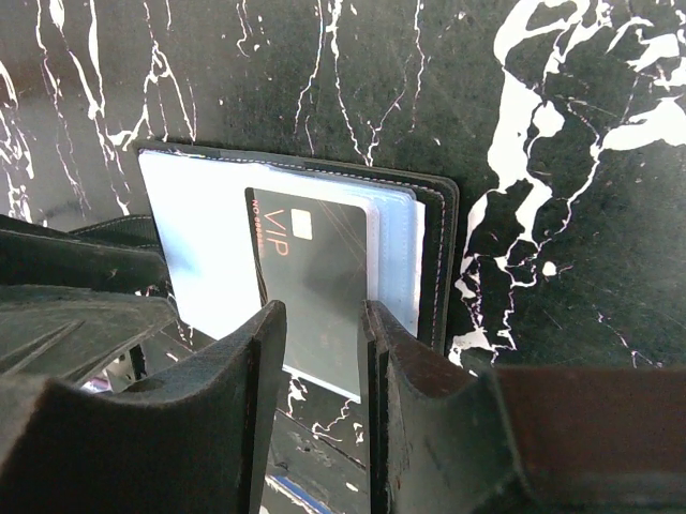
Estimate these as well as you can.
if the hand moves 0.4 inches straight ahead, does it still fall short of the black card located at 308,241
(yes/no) yes
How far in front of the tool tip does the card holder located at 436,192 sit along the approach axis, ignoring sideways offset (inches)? 0.6 inches
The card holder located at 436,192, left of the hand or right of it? right
